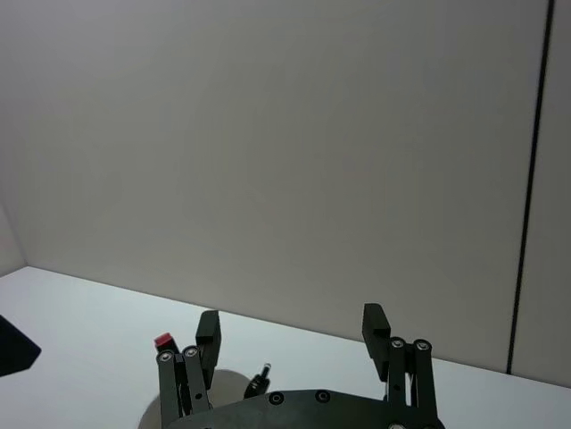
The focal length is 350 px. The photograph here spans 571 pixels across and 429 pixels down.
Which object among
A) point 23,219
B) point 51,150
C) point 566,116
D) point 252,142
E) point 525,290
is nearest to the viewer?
point 566,116

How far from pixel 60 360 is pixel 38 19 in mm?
498

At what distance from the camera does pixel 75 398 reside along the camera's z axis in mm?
425

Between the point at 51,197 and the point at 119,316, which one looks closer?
the point at 119,316

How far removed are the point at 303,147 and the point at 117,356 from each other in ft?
1.262

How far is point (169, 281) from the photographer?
60.4 cm

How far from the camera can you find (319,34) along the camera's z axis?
350mm

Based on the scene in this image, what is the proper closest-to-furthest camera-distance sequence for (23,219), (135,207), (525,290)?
(525,290), (135,207), (23,219)

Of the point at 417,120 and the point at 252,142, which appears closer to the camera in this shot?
the point at 417,120

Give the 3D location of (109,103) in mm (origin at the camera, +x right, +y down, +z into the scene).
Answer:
(-256, -164, 514)

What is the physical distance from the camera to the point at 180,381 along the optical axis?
5.42 inches

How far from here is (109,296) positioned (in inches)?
25.18

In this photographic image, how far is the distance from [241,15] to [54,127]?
40.7 cm

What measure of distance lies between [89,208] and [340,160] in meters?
0.481

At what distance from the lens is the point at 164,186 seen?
0.526 m

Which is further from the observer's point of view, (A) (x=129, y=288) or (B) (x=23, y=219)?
(B) (x=23, y=219)

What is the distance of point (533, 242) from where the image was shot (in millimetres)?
332

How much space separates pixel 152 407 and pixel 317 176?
27.6 centimetres

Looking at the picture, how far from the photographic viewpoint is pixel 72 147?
1.932ft

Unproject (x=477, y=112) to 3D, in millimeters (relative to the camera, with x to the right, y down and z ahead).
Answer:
(175, -92, 314)

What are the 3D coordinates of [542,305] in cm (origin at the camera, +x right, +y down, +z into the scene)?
(26.0, 9.1, 34.9)

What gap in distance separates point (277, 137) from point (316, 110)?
5.8 cm

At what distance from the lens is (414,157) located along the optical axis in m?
0.353
